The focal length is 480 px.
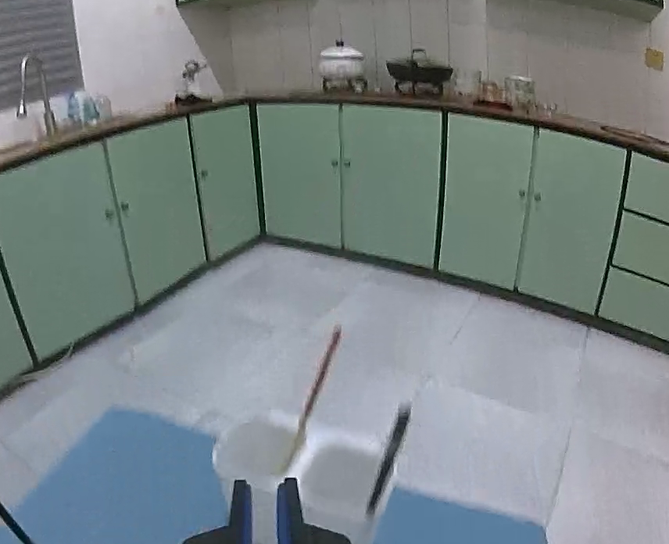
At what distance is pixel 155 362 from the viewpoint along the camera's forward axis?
5.247 ft

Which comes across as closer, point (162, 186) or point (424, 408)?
point (424, 408)

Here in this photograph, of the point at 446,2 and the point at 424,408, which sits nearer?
the point at 424,408

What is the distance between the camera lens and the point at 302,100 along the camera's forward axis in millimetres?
2170

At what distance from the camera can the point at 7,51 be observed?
5.253ft

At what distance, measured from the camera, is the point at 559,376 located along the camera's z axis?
1553 mm

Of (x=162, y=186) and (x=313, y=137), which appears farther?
(x=313, y=137)

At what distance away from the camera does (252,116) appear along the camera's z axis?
2.331 m

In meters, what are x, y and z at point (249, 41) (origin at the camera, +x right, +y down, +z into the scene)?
(-0.470, -1.480, 2.766)

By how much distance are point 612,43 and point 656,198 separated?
863 millimetres

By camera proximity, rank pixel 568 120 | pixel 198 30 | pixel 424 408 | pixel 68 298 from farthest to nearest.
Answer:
pixel 198 30 > pixel 568 120 > pixel 68 298 > pixel 424 408

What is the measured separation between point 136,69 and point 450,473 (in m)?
2.379

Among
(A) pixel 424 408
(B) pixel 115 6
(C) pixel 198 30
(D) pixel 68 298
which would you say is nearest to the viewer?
(A) pixel 424 408

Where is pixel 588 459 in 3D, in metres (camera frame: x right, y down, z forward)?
(0.768, 0.497, 1.189)

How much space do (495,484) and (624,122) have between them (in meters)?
1.833

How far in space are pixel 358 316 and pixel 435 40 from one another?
4.982 feet

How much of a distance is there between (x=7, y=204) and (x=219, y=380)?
93.4 cm

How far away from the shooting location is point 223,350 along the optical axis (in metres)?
1.672

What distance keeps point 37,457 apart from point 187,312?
911mm

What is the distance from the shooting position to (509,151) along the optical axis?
71.04 inches

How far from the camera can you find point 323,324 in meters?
1.826

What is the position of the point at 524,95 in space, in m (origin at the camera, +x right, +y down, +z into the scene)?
(0.789, -0.749, 1.781)

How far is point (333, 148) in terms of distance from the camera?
2199 millimetres
